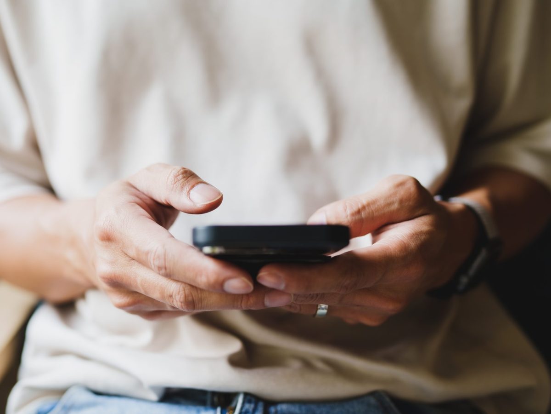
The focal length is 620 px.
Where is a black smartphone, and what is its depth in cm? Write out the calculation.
Location: (271, 243)
Edges: (193, 244), (348, 242)
Size in pixels = √((348 - 193)² + (244 - 242)²) = 155 px
Actual size ≈ 6.9 cm
Depth = focal length × actual size / size in pixels = 620 × 6.9 / 155 = 27.6 cm
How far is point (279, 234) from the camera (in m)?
0.277
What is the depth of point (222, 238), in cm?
27.6
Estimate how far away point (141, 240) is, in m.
0.318
